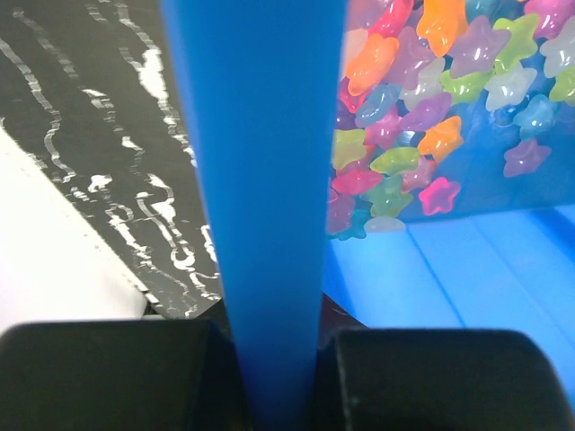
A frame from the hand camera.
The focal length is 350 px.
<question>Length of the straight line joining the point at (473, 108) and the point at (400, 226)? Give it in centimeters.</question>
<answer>roughly 6.6 cm</answer>
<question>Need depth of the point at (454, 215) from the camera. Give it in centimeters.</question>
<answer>roughly 18.9 cm</answer>
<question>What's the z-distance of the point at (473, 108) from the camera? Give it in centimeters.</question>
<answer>roughly 15.5 cm</answer>
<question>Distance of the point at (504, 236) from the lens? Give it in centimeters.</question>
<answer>roughly 18.3 cm</answer>
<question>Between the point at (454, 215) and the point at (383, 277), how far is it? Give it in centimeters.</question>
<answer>roughly 5.9 cm</answer>
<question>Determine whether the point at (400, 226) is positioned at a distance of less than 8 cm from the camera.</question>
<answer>no</answer>
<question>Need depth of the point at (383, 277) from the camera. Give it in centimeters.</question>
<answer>roughly 16.6 cm</answer>
